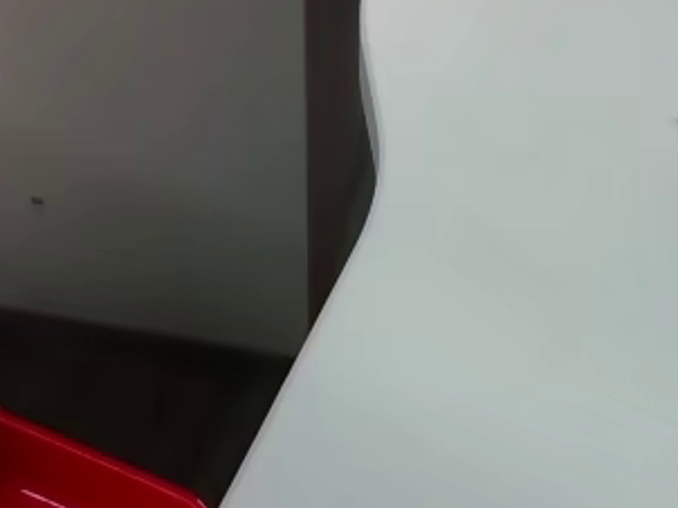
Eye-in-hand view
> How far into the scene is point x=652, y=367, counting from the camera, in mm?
238 mm, roughly.
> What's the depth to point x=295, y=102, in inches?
30 in, roughly.
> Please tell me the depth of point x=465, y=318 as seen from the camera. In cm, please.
That's 24 cm.
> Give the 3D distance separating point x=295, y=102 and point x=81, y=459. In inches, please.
Estimated: 9 in.
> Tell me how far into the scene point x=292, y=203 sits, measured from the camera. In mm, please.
The camera is 844 mm from point x=292, y=203.
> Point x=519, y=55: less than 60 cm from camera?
yes
